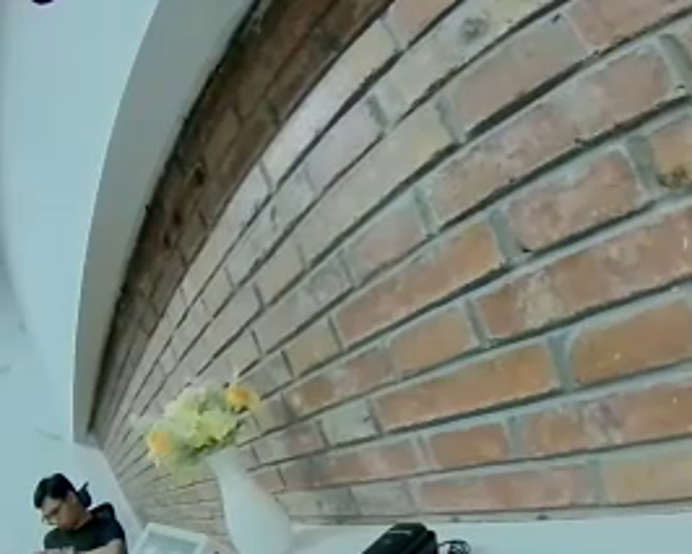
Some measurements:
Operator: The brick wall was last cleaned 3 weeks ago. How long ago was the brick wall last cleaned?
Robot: 3 weeks ago
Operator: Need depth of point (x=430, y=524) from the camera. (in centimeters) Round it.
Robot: 41 centimetres
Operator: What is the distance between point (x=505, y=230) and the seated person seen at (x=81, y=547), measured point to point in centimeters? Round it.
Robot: 196 centimetres
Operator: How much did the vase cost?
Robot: I can't tell the vase's price from the photo.
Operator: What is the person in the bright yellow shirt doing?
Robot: The person's shirt is black, not bright yellow, and they are looking down.
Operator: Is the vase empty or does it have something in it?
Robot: The vase has a bunch of flowers in it.
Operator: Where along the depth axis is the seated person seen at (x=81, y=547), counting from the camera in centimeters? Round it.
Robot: 126 centimetres
